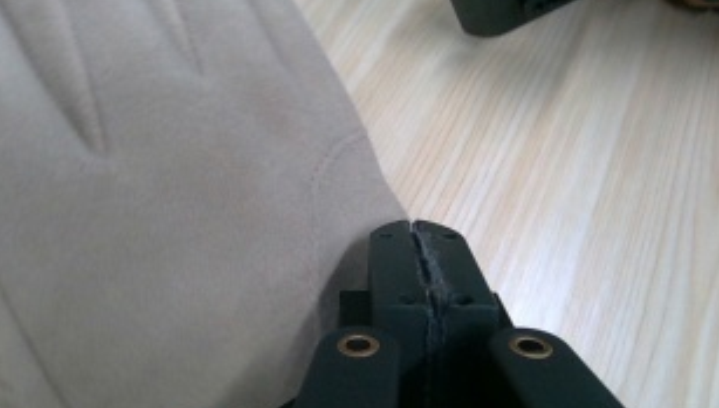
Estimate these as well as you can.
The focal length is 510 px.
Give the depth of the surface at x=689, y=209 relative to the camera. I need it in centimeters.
16.5 centimeters
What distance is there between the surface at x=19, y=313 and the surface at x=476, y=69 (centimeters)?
14.5 centimeters
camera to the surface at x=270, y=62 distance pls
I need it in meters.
0.145 meters
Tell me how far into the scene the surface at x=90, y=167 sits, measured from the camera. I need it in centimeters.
10.4 centimeters
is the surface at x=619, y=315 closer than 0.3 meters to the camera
Yes
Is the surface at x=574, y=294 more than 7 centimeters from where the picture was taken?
Yes
